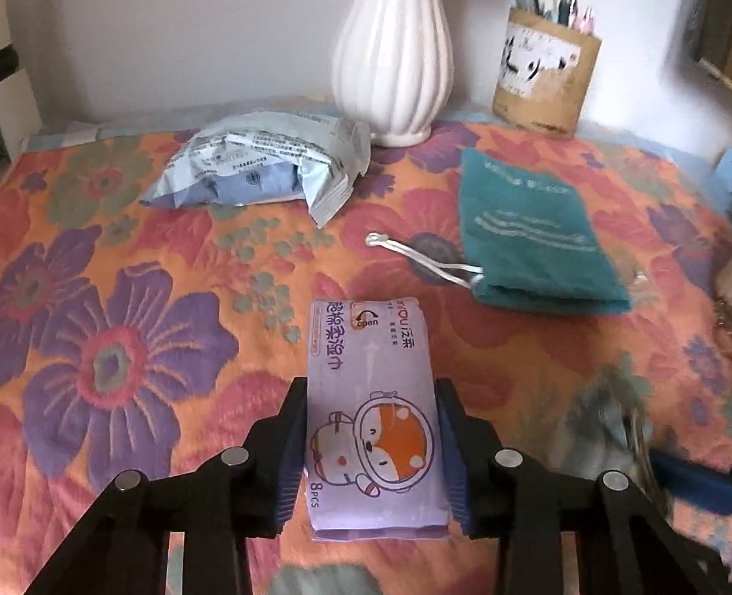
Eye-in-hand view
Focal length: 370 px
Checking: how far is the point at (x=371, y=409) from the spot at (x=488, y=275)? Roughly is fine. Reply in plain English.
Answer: The spot at (x=488, y=275) lies at a distance from the point at (x=371, y=409) of about 86 millimeters.
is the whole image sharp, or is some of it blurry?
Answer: partly blurry, especially at the lower right
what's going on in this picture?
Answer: a black two-fingered gripper is positioned around a small lilac packet with a cartoon fox on it, on a colourful floral cloth with a teal pouch, another packet and a white vase nearby.
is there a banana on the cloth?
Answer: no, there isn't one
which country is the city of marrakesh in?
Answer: morocco
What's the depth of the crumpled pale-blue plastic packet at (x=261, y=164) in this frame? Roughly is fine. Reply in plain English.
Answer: The picture puts the crumpled pale-blue plastic packet at (x=261, y=164) at a depth of 179 millimeters.
